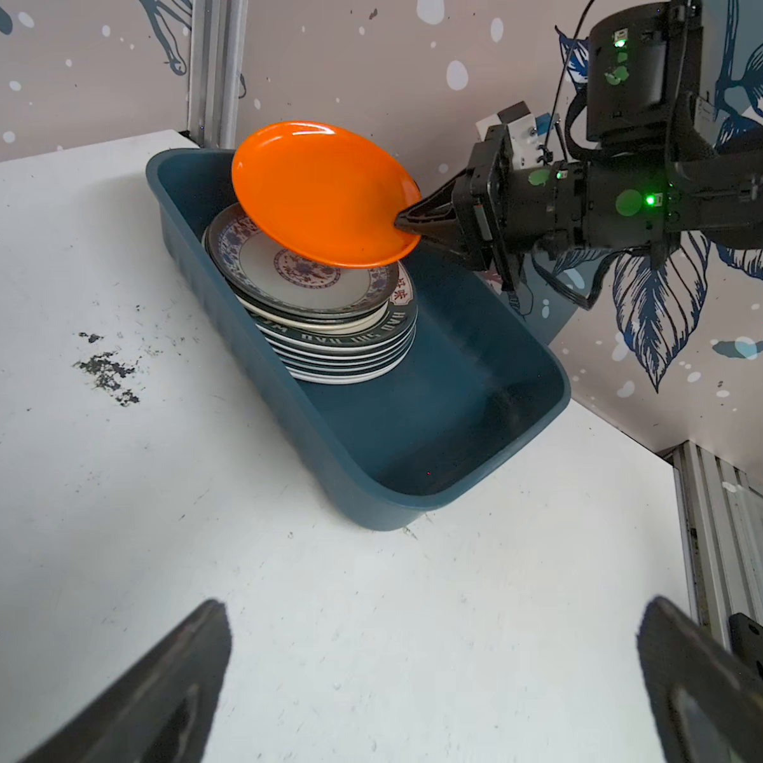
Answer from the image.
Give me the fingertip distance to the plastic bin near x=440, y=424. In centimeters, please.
29.5 centimeters

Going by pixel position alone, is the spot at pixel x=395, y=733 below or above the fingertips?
below

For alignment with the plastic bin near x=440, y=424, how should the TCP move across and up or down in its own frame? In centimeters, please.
right 1.0 centimeters and down 12.6 centimeters

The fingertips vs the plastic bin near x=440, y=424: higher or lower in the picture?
lower

